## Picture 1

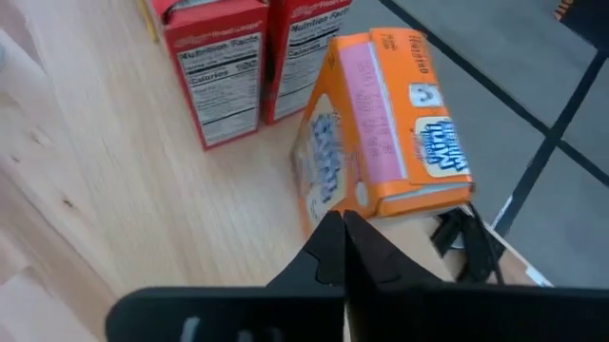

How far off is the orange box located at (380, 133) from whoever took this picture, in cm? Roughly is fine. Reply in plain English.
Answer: Looks like 10 centimetres.
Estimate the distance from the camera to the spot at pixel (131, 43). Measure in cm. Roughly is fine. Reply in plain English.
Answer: Roughly 23 centimetres from the viewpoint.
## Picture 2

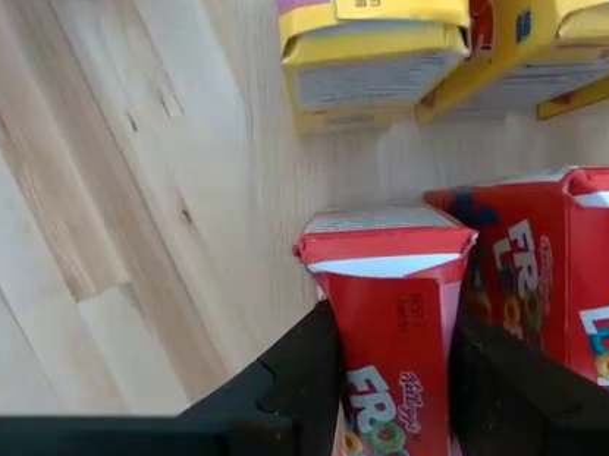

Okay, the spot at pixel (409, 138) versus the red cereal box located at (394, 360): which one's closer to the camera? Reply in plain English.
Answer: The red cereal box located at (394, 360) is closest.
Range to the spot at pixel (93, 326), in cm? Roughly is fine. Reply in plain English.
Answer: Somewhere near 37 centimetres.
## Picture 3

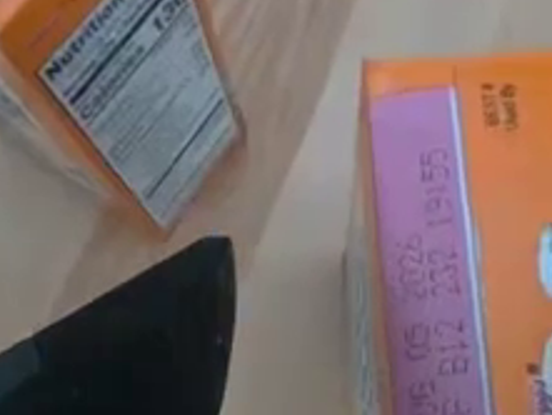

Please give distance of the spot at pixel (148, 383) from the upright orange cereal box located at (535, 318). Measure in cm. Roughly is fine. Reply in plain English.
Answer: Just about 5 centimetres.
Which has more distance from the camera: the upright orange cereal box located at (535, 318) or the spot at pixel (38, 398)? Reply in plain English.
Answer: The upright orange cereal box located at (535, 318) is more distant.
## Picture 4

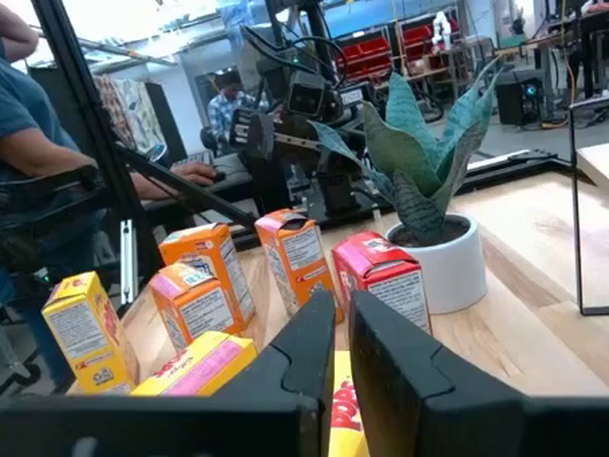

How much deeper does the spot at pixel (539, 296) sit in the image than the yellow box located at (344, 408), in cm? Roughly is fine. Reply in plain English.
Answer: The spot at pixel (539, 296) is 22 centimetres farther back.
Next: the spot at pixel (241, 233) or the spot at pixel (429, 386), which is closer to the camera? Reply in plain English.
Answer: I'd say the spot at pixel (429, 386).
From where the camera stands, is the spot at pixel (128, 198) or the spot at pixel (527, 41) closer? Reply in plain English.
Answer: The spot at pixel (128, 198), it seems.
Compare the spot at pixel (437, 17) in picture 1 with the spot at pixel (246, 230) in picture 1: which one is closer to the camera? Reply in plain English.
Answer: The spot at pixel (246, 230) in picture 1 is in front.
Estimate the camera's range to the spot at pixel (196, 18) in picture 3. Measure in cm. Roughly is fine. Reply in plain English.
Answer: Looks like 18 centimetres.
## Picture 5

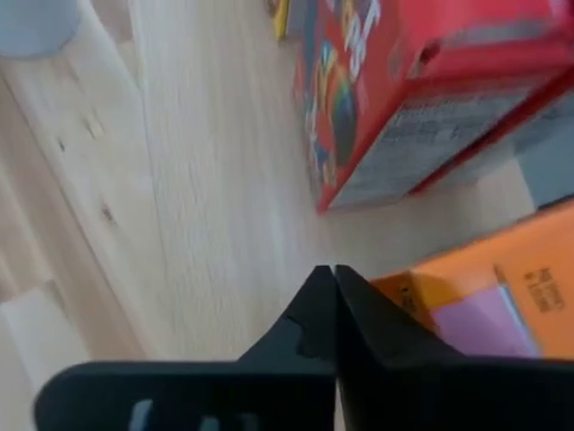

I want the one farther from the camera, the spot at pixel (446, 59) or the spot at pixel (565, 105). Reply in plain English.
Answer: Probably the spot at pixel (565, 105).
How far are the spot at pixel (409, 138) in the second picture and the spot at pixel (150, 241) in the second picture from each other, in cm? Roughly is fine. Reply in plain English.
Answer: About 23 centimetres, straight-line.
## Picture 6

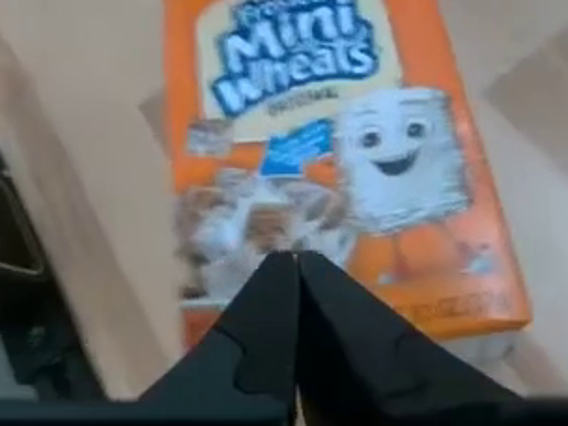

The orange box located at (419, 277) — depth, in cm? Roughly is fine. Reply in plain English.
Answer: It's about 11 centimetres away.
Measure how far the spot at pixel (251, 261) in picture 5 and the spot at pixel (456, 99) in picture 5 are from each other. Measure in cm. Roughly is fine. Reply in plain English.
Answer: About 11 centimetres apart.
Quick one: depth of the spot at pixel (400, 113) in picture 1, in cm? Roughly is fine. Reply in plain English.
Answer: Its depth is about 11 centimetres.
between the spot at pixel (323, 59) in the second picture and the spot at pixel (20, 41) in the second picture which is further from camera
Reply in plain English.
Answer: The spot at pixel (20, 41) in the second picture is the farther one.
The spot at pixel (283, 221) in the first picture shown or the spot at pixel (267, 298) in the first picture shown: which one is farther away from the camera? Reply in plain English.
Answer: The spot at pixel (283, 221) in the first picture shown.
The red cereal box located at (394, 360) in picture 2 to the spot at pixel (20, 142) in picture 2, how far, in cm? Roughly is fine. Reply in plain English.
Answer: The distance is about 36 centimetres.
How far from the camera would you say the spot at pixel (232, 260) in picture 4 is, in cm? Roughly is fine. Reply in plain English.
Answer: I'd estimate 51 centimetres.
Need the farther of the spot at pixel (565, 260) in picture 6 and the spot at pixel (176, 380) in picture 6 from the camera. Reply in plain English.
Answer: The more distant is the spot at pixel (565, 260) in picture 6.
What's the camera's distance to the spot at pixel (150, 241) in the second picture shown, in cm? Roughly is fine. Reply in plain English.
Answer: About 36 centimetres.
